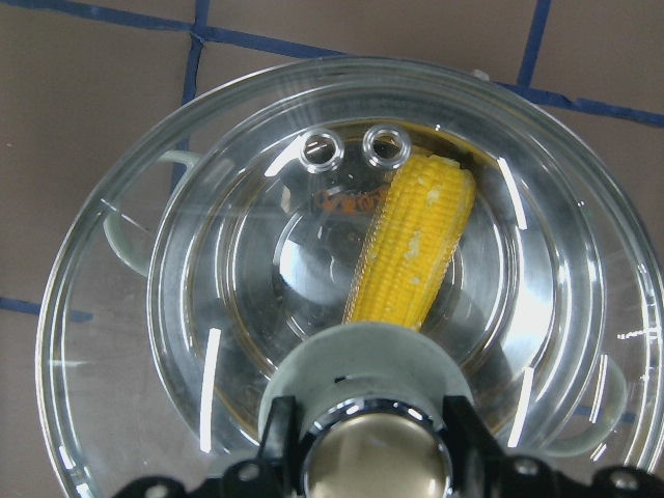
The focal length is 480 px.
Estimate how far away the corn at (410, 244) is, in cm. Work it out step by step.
Physical size ≈ 5.1 cm
Edges: (371, 228), (449, 261)
Size in pixels = √((449 - 371)² + (261 - 228)²) = 85 px
Depth = focal length · physical size / size in pixels = 480 · 5.1 / 85 = 28.8 cm
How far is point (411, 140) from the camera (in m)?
0.24
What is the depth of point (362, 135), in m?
0.24
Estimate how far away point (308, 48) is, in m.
0.35
